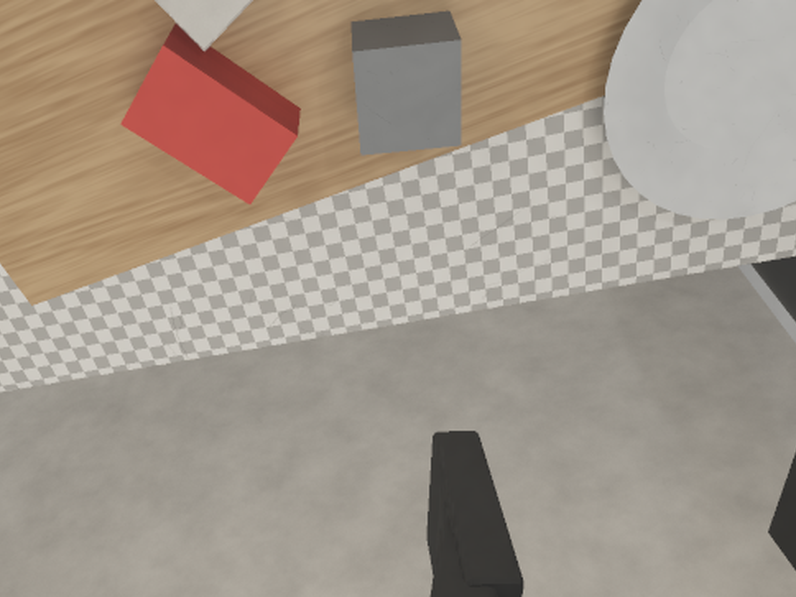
the plate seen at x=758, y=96 L/R of the gripper = right
shift to point the gripper at the cube seen at x=408, y=83 (metres) = 0.008 to the left; 0.012 up
sideways offset of the block seen at x=212, y=115 from fingertips (metres) = 0.101 to the left
pixel x=91, y=168 left/right of gripper = left
jaw tips to the plate forward along the gripper's pointing direction (metres) = 0.327
